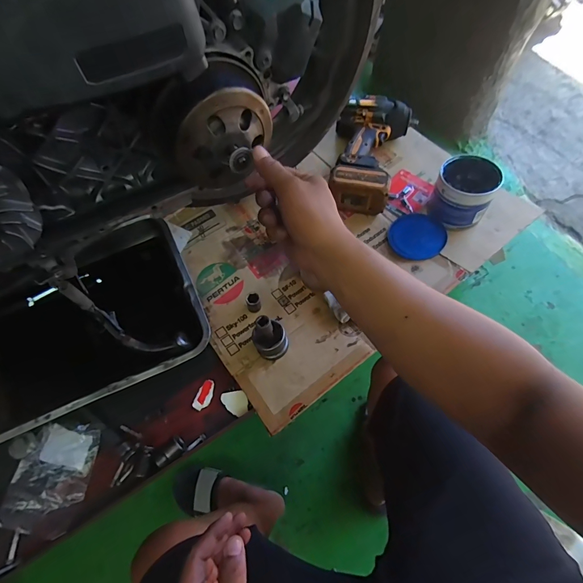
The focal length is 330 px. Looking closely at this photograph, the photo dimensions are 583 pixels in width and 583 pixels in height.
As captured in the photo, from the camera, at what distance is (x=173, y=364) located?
1.647 feet

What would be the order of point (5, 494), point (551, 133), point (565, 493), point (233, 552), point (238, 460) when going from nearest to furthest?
point (565, 493)
point (233, 552)
point (5, 494)
point (238, 460)
point (551, 133)

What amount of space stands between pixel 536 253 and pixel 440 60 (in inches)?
32.79

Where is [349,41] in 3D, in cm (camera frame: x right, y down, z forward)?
(8.7, -37.7, 49.6)

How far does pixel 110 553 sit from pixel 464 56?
191.8cm

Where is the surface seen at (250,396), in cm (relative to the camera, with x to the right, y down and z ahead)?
(-6.2, 16.0, 50.5)

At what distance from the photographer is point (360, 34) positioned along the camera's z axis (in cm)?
49.2

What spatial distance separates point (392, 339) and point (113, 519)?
964 mm

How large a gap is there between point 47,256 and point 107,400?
0.785 ft

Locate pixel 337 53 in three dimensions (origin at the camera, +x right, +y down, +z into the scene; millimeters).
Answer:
(72, -369, 510)

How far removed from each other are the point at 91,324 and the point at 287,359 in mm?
337

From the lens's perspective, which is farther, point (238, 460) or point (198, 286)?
point (238, 460)

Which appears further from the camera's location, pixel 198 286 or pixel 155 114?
pixel 198 286

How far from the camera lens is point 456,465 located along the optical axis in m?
0.503

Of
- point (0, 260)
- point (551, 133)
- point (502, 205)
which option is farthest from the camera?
point (551, 133)

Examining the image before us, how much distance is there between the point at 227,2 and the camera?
0.311m

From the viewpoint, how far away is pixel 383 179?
0.598 meters

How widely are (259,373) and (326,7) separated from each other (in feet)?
1.810

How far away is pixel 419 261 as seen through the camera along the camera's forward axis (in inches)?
23.49

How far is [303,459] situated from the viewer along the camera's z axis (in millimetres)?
922

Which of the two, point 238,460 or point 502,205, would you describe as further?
point 238,460

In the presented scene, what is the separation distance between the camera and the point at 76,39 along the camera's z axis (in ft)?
0.653

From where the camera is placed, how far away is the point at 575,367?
1001 mm
